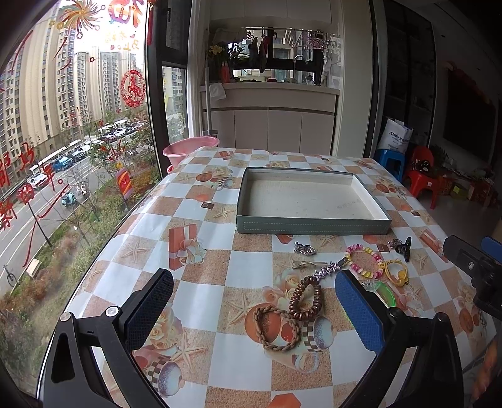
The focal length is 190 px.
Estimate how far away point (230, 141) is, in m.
1.64
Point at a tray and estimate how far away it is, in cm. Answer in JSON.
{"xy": [295, 201], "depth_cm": 39.9}
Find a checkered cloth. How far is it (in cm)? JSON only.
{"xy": [182, 228], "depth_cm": 32.5}
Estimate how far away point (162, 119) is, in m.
1.12
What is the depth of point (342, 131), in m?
1.37
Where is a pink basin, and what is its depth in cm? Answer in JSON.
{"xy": [185, 147], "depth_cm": 132.2}
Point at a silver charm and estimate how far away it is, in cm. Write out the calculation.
Pixel: (307, 249)
Edge pixels: (294, 246), (316, 252)
Size in pixels = √((316 - 294)² + (252 - 246)²) = 23 px
Physical size ≈ 3.5 cm
Distance from the camera = focal length · physical size / size in pixels = 190 · 3.5 / 23 = 28.9 cm
